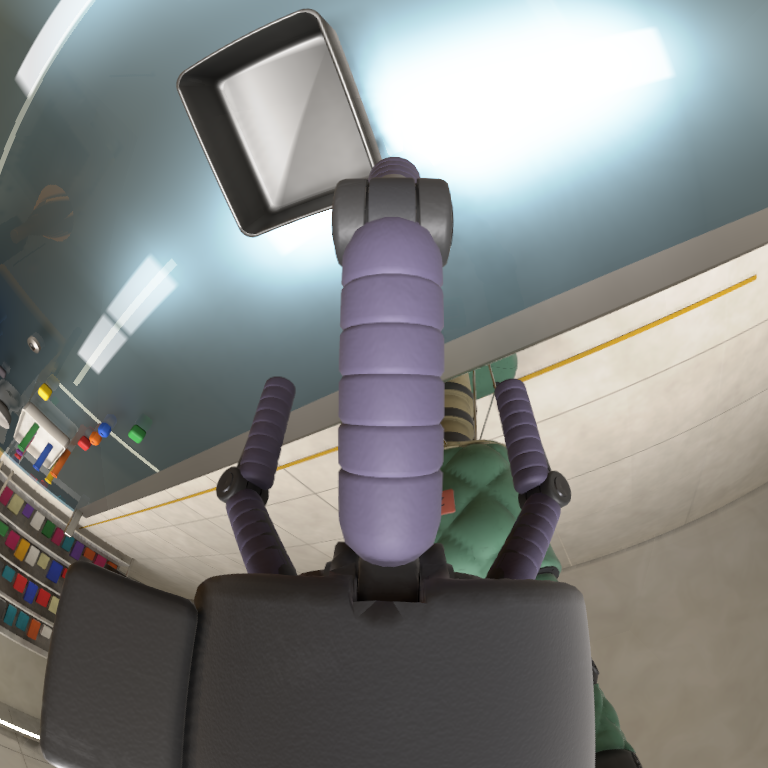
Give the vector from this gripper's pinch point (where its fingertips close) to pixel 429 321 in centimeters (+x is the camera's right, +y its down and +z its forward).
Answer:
(0.1, 1.1, -8.8)

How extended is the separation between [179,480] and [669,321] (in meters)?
1.726

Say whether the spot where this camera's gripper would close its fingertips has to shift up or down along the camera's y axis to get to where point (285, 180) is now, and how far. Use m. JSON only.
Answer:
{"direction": "up", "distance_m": 0.136}

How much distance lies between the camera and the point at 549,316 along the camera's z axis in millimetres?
331

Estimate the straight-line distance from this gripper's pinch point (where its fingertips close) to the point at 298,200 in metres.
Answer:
0.184

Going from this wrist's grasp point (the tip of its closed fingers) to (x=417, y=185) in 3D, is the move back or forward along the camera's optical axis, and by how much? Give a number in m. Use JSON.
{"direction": "back", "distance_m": 0.086}

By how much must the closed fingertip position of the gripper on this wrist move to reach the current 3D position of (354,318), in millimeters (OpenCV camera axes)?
(-8, 10, -88)

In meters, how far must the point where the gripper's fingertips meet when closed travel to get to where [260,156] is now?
0.205

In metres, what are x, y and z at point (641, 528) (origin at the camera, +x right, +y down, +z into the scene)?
(2.195, 1.232, 2.393)

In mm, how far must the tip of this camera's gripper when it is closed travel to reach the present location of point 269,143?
203

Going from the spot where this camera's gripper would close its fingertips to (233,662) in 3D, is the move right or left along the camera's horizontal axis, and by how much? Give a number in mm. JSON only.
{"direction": "left", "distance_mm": 24}

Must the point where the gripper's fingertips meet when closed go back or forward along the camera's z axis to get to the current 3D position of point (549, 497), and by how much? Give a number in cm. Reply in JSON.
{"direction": "back", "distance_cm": 2.0}

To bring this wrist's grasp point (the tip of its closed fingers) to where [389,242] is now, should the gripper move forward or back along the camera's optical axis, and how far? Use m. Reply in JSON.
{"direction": "back", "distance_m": 0.090}

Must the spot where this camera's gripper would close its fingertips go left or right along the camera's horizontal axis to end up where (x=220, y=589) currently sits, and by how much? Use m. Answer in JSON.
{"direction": "left", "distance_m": 0.028}

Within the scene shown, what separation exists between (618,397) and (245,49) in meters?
1.787

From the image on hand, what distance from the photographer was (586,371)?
137.8 centimetres

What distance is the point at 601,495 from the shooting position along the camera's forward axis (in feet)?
6.620

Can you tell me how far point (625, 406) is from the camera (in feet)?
4.900

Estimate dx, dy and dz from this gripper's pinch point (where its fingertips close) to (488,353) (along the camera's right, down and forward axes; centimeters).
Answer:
(10.4, -1.3, 23.5)

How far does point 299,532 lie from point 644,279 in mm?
2698
